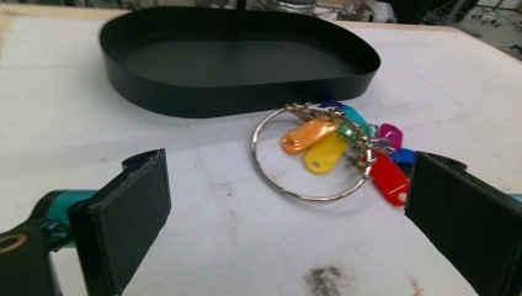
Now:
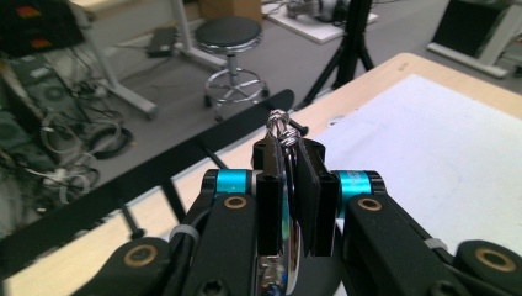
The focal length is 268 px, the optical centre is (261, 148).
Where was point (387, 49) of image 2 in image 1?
hidden
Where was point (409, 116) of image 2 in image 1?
[451, 48]
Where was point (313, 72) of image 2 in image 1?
hidden
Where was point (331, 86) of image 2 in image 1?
hidden
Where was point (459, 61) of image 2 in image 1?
hidden
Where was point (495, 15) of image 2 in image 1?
out of view
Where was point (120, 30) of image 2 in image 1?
out of view
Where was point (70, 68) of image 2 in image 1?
out of view
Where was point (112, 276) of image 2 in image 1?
on the gripper
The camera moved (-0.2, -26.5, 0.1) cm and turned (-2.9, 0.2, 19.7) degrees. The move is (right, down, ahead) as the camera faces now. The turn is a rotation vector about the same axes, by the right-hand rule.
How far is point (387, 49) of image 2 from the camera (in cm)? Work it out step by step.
In image 1: hidden, so can't triangulate
Depth ~ 196.4 cm
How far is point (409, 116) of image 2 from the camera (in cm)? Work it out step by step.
In image 1: (451, 48)
Lens distortion: small
Without the rotation = (451, 48) rotated by (2.9, -0.2, -19.7) degrees = (406, -27)
Shift in y = -27 - 116 = -143 px
Pixels from centre = -27 - 148 = -175 px
Depth = (focal length * move down - pixels from centre * move ahead) / shift = (268 * (-26.5) - (-175) * 0.1) / (-143) = (-7102 - (-17.5)) / (-143) = -7084.5 / (-143) = 49.5 cm
